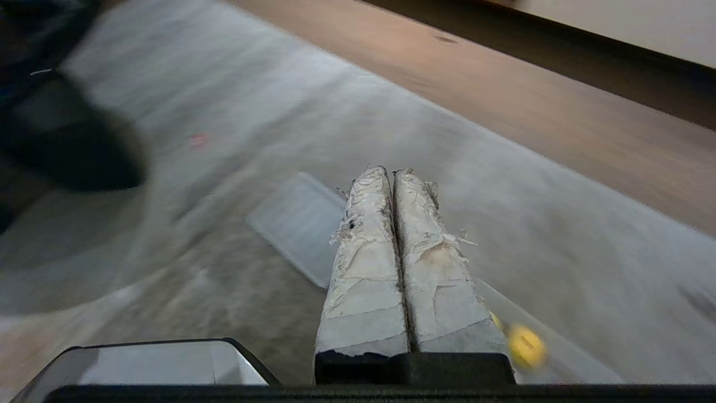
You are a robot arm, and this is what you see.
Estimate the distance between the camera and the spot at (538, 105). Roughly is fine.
about 0.97 meters
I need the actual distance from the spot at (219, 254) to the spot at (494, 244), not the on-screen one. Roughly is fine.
about 0.61 meters
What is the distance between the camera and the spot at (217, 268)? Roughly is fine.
about 0.81 meters
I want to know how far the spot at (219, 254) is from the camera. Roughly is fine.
about 0.82 meters
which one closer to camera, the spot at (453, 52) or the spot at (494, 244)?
the spot at (494, 244)
